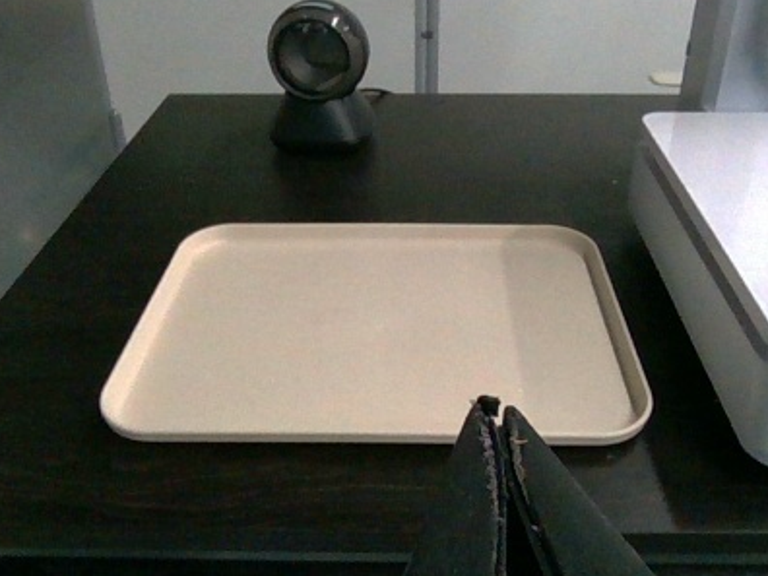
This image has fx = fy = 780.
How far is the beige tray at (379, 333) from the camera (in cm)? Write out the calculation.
Actual size ≈ 29.8 cm
Endpoints: (135, 332), (627, 335)
Apparent size = √((627 - 135)² + (335 - 332)²) = 492 px
Distance from the camera = focal length · actual size / apparent size = 780 · 29.8 / 492 = 47.2 cm
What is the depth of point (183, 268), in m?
0.55
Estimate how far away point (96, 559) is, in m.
0.38
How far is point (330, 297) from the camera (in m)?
0.53
